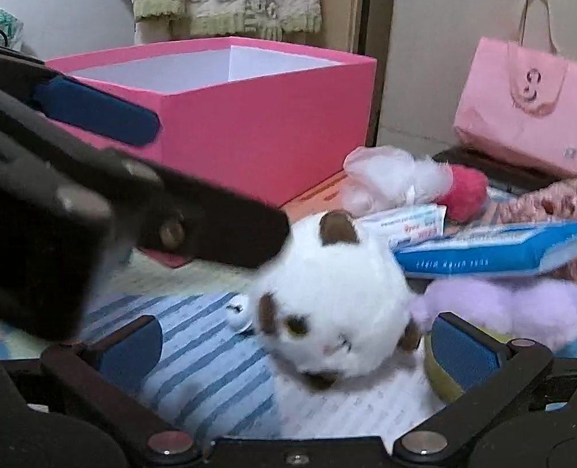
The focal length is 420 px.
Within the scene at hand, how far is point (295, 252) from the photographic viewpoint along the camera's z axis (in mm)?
164

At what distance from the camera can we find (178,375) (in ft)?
0.595

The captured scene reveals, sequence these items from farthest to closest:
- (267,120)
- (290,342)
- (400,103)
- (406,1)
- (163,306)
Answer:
(400,103)
(406,1)
(267,120)
(163,306)
(290,342)

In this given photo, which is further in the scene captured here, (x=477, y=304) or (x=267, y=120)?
(x=267, y=120)

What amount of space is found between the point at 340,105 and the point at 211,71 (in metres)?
0.211

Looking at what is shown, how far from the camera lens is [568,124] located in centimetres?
77.2

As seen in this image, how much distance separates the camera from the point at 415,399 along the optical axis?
18.0 centimetres

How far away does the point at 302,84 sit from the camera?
294 millimetres

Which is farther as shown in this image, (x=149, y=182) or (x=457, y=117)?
(x=457, y=117)

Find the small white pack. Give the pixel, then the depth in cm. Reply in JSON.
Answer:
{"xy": [404, 225], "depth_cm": 27.2}

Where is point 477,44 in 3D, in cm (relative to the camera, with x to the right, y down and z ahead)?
(47.3, -47.5, 92.6)

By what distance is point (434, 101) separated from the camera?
41.29 inches

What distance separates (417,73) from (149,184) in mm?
1124

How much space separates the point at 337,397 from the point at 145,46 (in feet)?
1.240

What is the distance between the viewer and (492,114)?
86.2cm

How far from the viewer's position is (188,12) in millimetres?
941

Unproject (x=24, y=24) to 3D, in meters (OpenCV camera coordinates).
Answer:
(-0.897, -0.699, 1.121)

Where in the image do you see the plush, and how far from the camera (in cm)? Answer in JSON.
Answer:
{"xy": [332, 312], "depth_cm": 15.5}

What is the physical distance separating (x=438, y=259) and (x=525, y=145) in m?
0.768
